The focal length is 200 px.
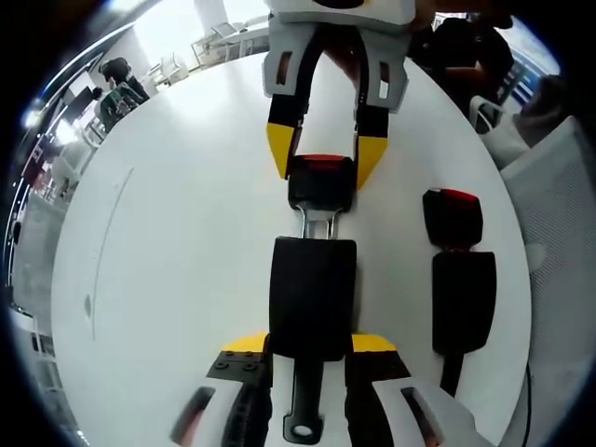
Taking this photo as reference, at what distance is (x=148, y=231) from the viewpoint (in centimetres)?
16.2

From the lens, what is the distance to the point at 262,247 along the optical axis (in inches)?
5.71

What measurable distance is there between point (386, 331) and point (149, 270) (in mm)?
213

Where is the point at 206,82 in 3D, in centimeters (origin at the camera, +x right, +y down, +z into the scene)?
(-21.9, -34.0, 29.3)

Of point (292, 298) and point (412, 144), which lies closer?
point (292, 298)

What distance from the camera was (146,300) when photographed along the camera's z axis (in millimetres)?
136

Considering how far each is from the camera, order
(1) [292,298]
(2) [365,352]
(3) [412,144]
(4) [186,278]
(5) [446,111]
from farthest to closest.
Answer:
(5) [446,111]
(3) [412,144]
(4) [186,278]
(1) [292,298]
(2) [365,352]

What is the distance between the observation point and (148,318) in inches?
5.12

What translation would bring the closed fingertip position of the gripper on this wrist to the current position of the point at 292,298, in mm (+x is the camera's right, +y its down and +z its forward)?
(-10, -26, -17)

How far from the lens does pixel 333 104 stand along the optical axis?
0.201 metres

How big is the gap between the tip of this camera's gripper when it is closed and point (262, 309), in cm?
3.7

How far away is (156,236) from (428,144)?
30.5cm

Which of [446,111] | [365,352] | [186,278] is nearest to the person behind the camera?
[365,352]

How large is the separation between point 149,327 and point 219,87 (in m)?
0.392

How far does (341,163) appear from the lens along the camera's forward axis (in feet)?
0.460

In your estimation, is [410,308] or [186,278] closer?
[410,308]

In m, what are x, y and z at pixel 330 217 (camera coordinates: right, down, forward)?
(0.018, -0.014, 0.143)

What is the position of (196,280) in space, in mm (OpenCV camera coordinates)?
(-88, 36, 140)

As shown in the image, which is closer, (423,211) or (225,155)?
(423,211)

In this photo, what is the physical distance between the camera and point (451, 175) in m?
0.154

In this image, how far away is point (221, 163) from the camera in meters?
0.181

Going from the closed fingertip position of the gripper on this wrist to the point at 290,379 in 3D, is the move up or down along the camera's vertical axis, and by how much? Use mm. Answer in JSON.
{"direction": "down", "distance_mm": 40}

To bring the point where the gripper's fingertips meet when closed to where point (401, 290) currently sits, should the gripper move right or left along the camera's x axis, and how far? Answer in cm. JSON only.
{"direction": "right", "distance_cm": 6.5}

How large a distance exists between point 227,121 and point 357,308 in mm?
254

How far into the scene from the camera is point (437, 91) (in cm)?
21.8

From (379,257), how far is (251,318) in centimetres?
10.1

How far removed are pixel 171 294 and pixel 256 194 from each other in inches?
4.60
